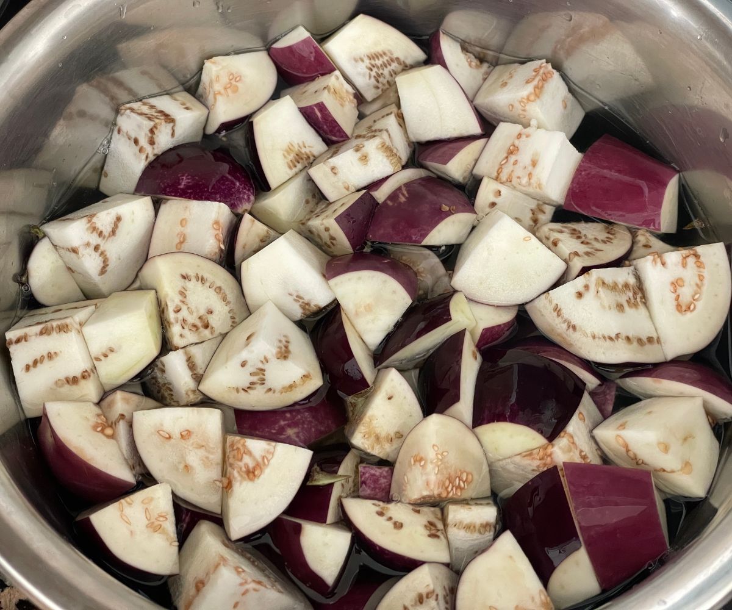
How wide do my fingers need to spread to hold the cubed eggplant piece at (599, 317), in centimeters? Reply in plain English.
The true width of the cubed eggplant piece at (599, 317) is 3 centimeters.
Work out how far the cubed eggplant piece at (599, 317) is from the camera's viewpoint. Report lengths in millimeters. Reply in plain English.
The estimated depth of the cubed eggplant piece at (599, 317) from the camera is 294 millimeters.
